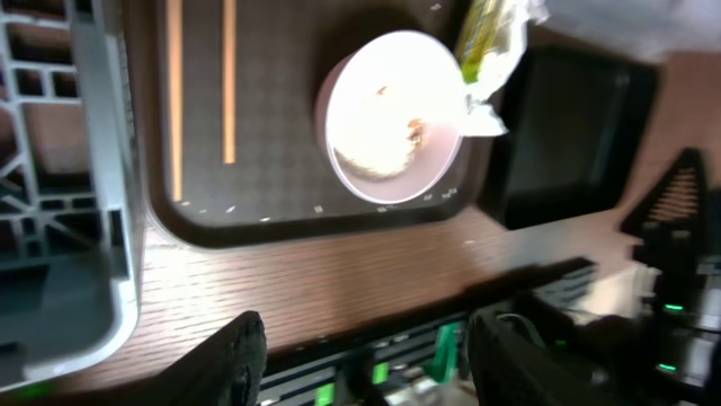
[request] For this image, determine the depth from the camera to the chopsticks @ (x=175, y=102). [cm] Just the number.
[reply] 21.9
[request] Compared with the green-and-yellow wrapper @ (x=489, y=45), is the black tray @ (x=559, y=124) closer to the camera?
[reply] No.
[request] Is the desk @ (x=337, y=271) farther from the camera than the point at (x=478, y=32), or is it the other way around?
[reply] desk @ (x=337, y=271)
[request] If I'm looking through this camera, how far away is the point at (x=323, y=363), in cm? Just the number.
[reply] 34.3
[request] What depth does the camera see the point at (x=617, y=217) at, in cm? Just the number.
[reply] 60.1
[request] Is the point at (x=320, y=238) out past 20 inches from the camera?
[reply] No.
